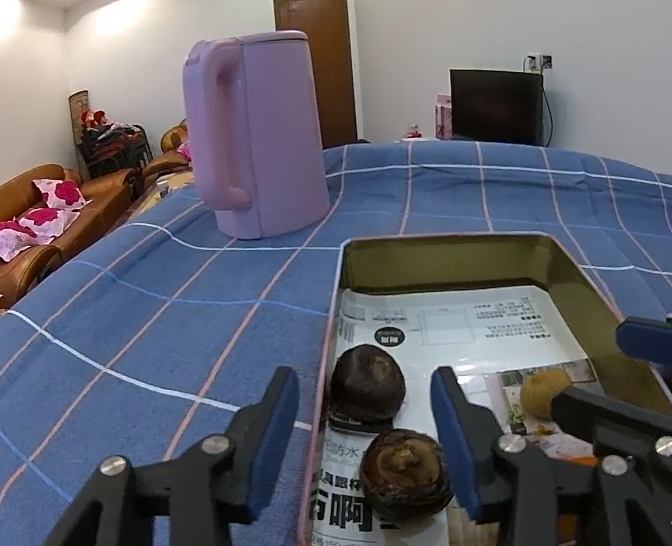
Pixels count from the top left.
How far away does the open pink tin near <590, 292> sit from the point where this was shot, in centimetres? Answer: 16.5
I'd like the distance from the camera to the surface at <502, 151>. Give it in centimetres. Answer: 40.7
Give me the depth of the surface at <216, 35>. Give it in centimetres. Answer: 328.0
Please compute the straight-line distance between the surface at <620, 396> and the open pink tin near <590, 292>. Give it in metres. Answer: 0.063
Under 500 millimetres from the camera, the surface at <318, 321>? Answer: Yes.
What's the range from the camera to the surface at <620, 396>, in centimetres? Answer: 13.1
